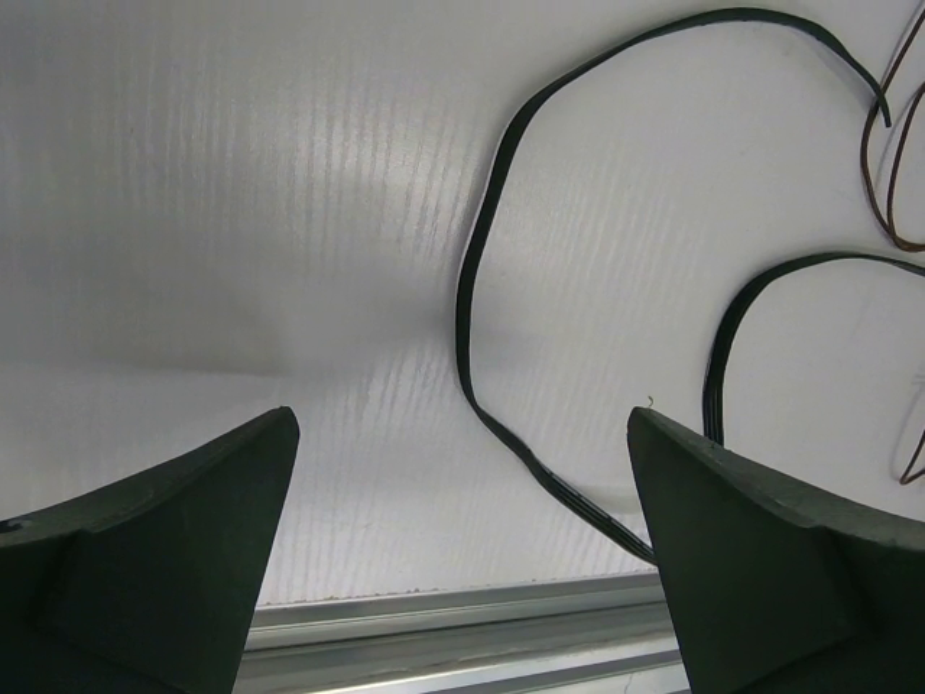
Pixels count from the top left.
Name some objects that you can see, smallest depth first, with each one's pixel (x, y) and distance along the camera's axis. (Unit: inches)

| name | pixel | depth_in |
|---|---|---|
| black flat cable | [713, 388] | 8.8 |
| brown wire | [886, 220] | 8.9 |
| silver metal rail | [601, 635] | 10.2 |

